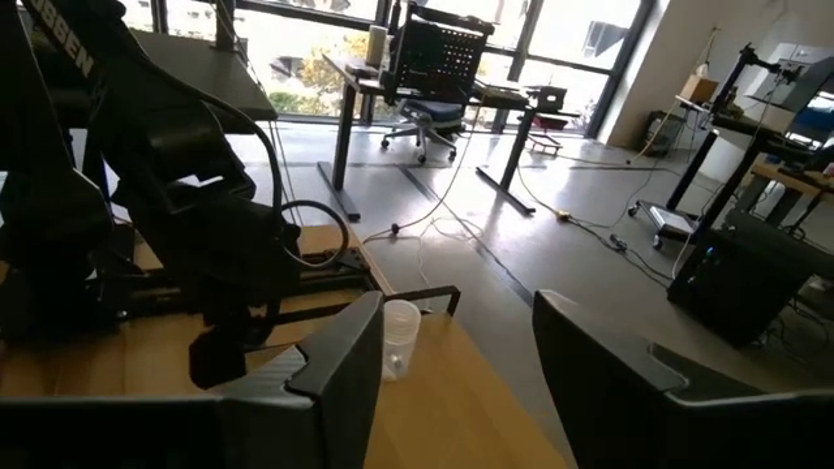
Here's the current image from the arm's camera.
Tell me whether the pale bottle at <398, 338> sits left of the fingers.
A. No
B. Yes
B
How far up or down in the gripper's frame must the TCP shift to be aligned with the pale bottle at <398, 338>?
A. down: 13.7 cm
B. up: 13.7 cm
A
